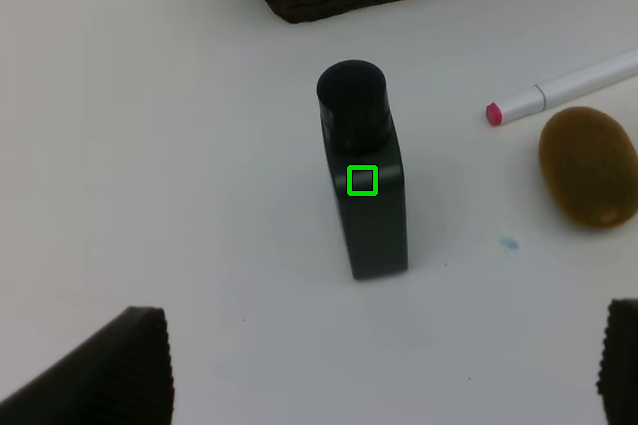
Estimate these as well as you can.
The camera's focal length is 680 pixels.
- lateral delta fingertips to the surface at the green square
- left: 4 mm
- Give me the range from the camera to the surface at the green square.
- 320 mm
